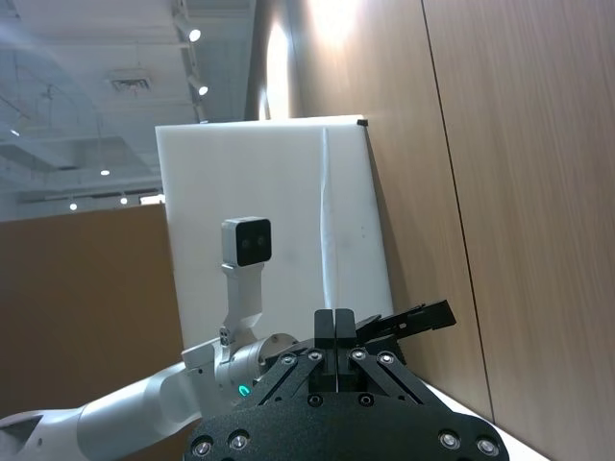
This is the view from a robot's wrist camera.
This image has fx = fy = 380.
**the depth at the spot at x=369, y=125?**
99.0 cm

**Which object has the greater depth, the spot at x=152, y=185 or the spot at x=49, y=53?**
The spot at x=152, y=185

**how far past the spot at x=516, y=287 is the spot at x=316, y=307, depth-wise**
38.9 cm

